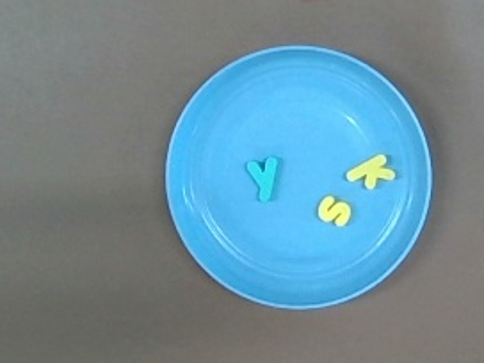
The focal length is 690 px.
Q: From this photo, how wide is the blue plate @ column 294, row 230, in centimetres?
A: about 19.7 centimetres
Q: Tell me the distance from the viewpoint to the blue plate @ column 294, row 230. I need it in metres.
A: about 0.534 metres
